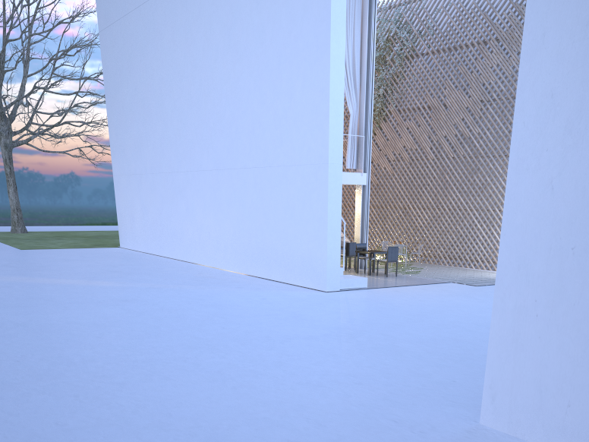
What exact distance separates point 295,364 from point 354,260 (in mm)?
5971

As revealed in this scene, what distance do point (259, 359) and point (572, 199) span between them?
232cm

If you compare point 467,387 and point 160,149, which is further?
point 160,149

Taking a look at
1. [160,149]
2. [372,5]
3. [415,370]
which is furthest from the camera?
[160,149]

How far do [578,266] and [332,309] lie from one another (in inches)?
154

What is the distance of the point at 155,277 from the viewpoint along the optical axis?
8.78 meters

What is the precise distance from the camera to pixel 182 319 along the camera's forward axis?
5.69m

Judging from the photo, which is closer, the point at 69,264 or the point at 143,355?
the point at 143,355

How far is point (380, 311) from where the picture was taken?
20.3 feet

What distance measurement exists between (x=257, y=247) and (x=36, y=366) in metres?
5.07

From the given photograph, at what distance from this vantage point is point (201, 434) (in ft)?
9.01

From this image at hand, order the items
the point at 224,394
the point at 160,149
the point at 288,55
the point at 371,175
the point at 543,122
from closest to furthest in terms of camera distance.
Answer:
the point at 543,122
the point at 224,394
the point at 288,55
the point at 160,149
the point at 371,175

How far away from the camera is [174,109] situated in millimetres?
11017

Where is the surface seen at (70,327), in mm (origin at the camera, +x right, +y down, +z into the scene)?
(-1840, 853, 5260)

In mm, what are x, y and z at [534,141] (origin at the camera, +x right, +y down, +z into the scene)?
(980, -308, 2758)

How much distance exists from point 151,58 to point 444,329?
26.3 feet

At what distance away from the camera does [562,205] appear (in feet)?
8.59

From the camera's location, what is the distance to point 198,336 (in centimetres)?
493

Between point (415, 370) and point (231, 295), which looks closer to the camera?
point (415, 370)

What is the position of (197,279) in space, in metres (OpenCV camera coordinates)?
(-1.28, 0.76, 8.59)

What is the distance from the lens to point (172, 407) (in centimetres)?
315

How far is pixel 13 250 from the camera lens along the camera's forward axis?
12899 mm

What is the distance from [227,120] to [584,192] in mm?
7347
